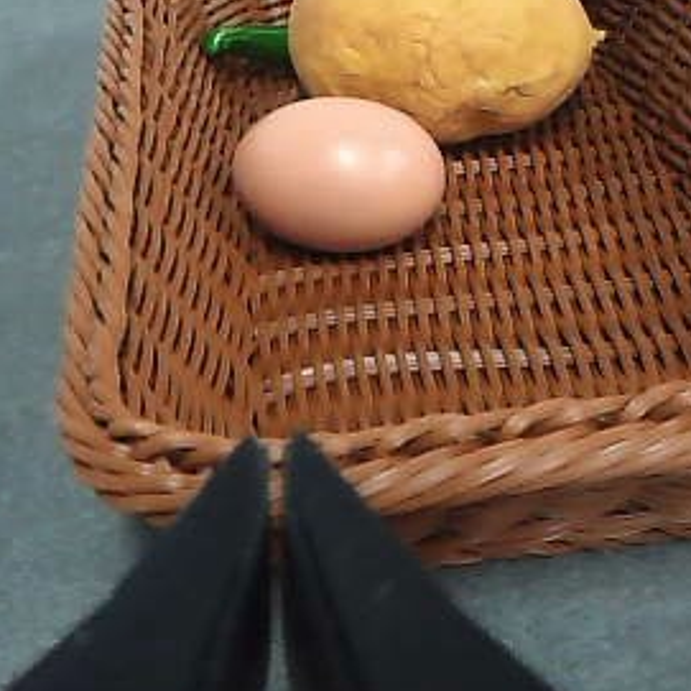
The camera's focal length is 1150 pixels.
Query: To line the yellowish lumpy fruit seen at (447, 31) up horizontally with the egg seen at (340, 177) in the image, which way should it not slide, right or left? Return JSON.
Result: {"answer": "right"}
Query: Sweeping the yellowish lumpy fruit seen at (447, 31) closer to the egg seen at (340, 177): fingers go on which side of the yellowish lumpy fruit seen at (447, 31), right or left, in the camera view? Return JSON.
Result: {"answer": "right"}
